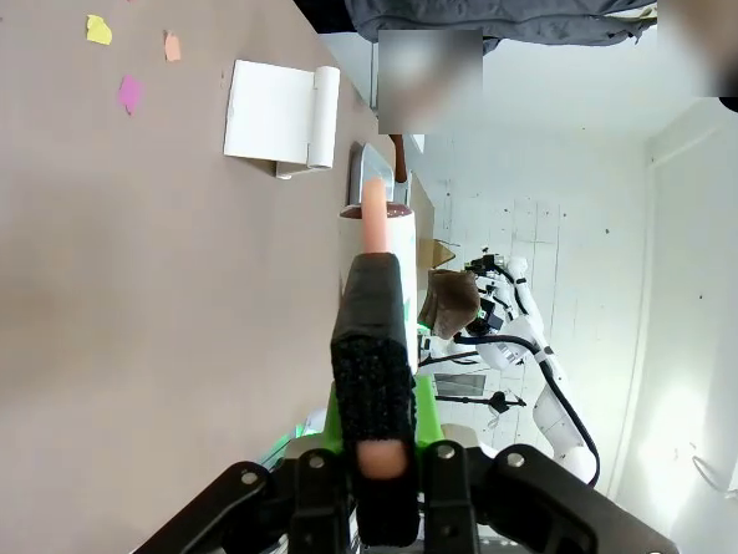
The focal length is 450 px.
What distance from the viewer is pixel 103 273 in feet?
0.92

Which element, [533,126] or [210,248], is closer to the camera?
[210,248]

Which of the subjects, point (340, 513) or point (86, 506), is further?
point (86, 506)

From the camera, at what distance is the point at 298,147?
0.45 metres

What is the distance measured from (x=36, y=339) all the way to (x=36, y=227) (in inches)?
2.68

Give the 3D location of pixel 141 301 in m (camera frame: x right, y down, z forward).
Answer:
(-0.179, 0.018, 0.322)

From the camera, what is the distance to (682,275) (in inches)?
104.87

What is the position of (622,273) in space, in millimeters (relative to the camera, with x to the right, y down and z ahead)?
(2195, -47, 3473)

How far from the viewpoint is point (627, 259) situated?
135.82 inches

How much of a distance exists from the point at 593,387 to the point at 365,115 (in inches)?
140.91

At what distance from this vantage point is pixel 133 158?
0.30 m

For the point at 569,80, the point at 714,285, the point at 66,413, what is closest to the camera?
the point at 66,413

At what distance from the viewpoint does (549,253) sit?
12.396 ft

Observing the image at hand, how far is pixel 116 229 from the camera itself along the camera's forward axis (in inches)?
11.40

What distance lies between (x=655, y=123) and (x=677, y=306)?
1.42 metres

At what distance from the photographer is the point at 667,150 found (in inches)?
113.65

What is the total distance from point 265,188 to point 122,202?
23.3 cm
